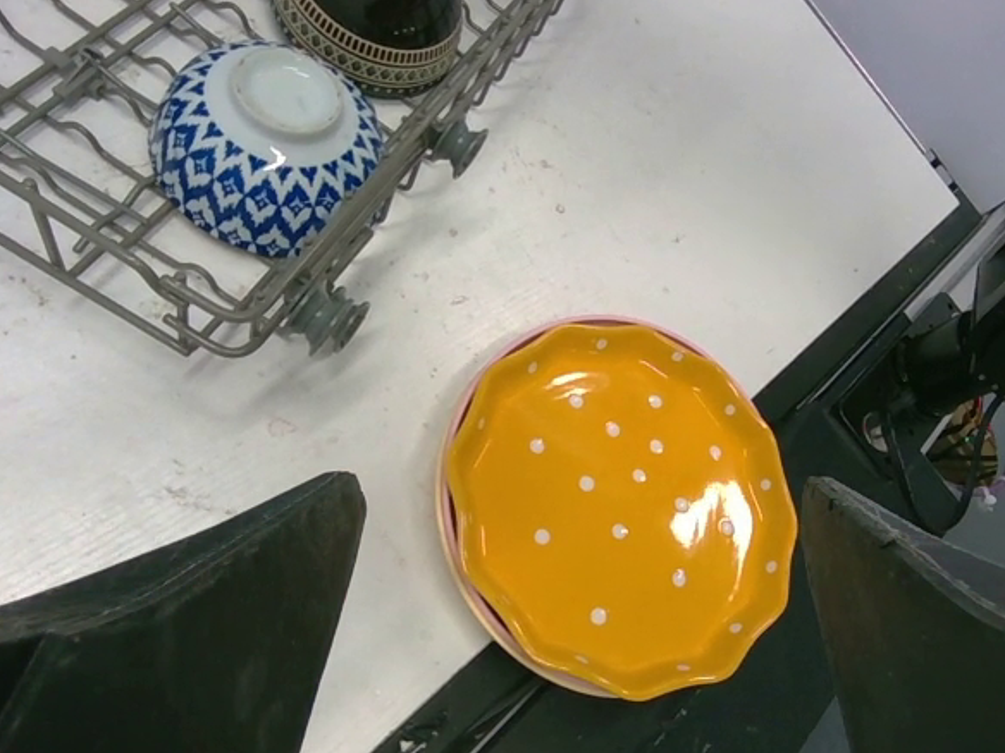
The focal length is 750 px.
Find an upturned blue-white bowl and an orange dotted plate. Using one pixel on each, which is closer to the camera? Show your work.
Upturned blue-white bowl: at (267, 146), depth ~ 34.2 cm
Orange dotted plate: at (620, 497), depth ~ 39.4 cm
Comparison: 34.2 < 39.4
Closer to the camera: upturned blue-white bowl
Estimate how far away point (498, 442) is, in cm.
37.6
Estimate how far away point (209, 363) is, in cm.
35.3
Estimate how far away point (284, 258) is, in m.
0.379
